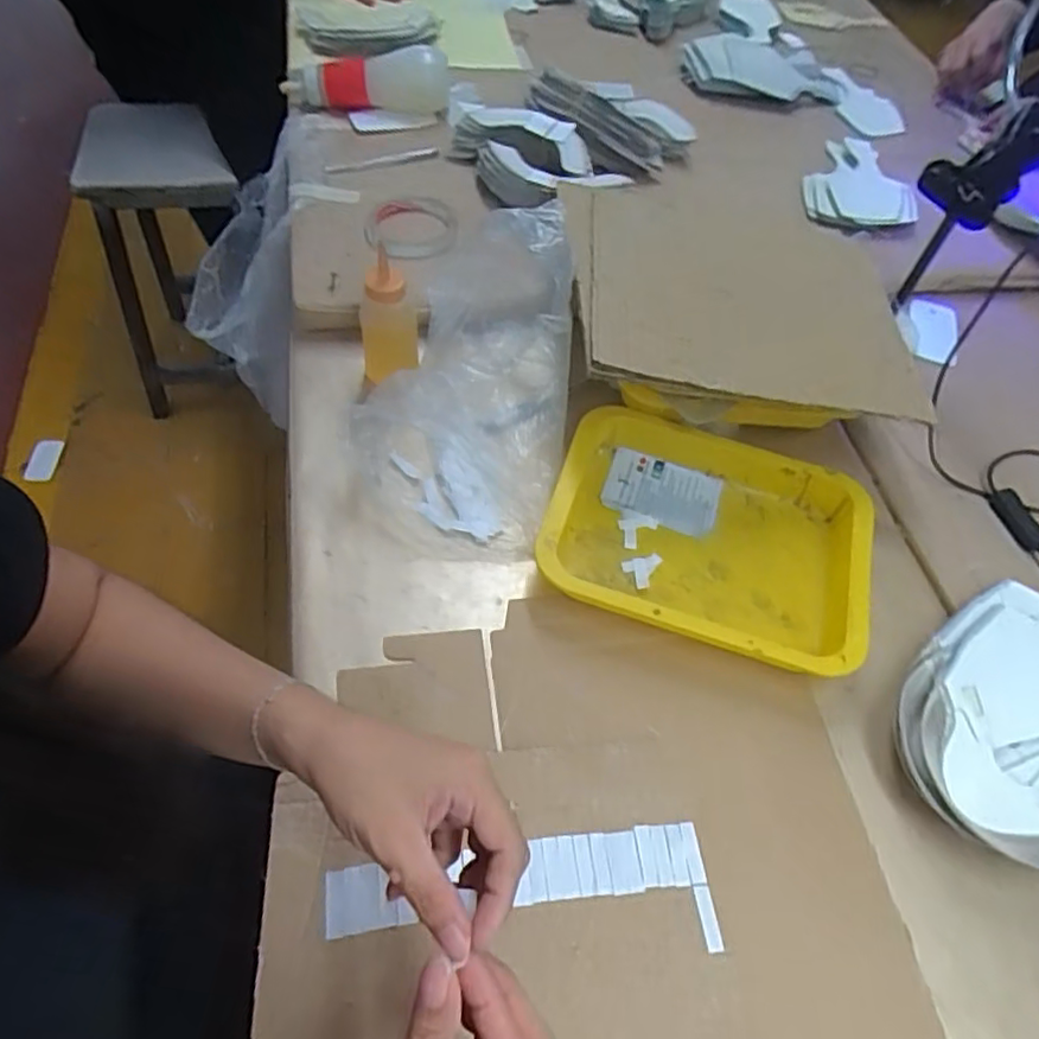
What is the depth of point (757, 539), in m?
0.566
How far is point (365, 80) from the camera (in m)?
0.840
